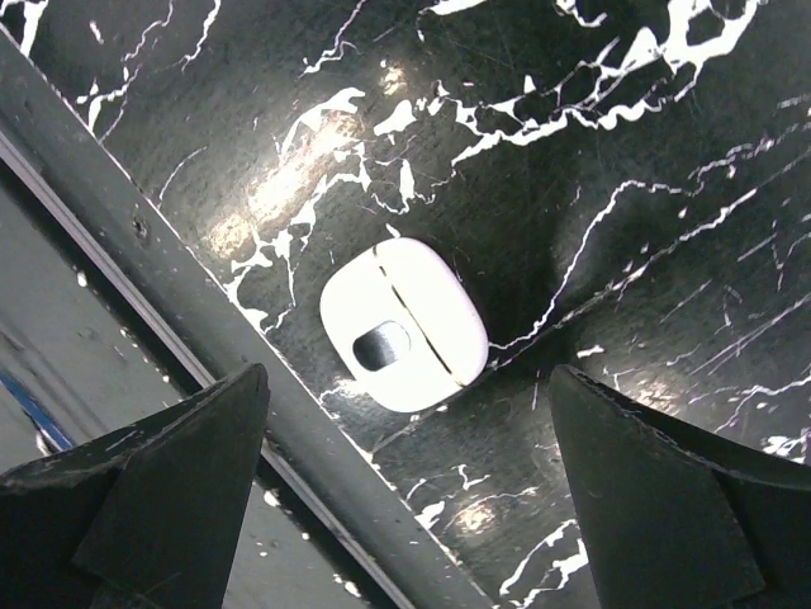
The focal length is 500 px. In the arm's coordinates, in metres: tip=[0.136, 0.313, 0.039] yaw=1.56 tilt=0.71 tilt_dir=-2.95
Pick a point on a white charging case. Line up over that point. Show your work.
White charging case: at (403, 326)
Going straight down, the gripper lands at: (409, 366)
Gap right in the image ≈ -0.001 m
Gap up in the image ≈ 0.013 m
Image right, in the arm's axes = (cos(yaw), sin(yaw)) = (cos(1.56), sin(1.56)) = (0.011, 1.000)
Image up, in the arm's axes = (-sin(yaw), cos(yaw)) = (-1.000, 0.011)
Move = gap right × image right + gap up × image up = -0.001 × (0.011, 1.000) + 0.013 × (-1.000, 0.011) = (-0.013, -0.001) m
Target = tip + move = (0.136, 0.313) + (-0.013, -0.001) = (0.123, 0.312) m
Length of the move = √((-0.013)² + (-0.001)²) = 0.013 m
Lined up before moving (within 0.02 m)? 0.013 < 0.02, so yes
